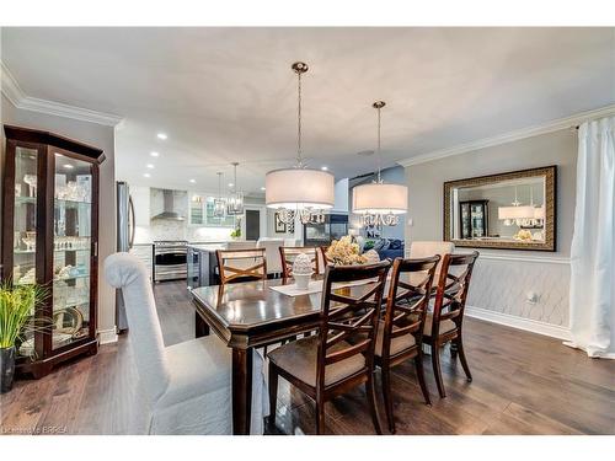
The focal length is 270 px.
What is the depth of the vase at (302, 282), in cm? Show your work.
Opposite edges: (293, 276), (311, 276)
Physical span ≈ 14.0 cm
Span in pixels = 311 − 293 = 18 px
Depth = focal length × physical span / span in pixels = 270 × 14.0 / 18 = 210.0 cm
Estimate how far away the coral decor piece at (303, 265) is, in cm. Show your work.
Opposite edges: (302, 252), (302, 274)
Physical span ≈ 17.3 cm
Span in pixels = 274 − 252 = 22 px
Depth = focal length × physical span / span in pixels = 270 × 17.3 / 22 = 212.3 cm
